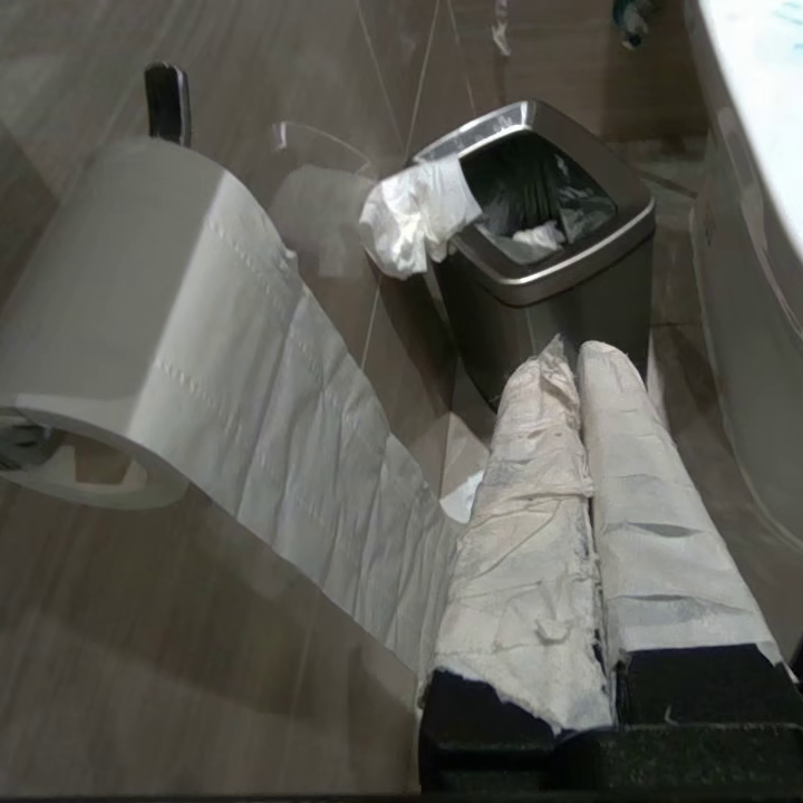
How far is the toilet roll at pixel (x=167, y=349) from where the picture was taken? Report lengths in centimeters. 21.0 cm
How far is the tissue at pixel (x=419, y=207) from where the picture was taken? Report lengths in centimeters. 67.7 cm
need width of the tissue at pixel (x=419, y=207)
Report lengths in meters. 0.108 m
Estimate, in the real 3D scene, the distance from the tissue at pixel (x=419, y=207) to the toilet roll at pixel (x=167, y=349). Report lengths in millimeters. 500 mm
